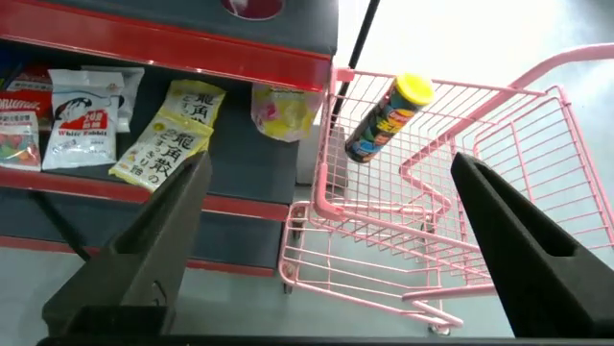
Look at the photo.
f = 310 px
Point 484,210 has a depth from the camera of 4.0 inches.
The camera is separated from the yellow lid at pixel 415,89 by 19.0 inches.
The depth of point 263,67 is 12.5 inches.
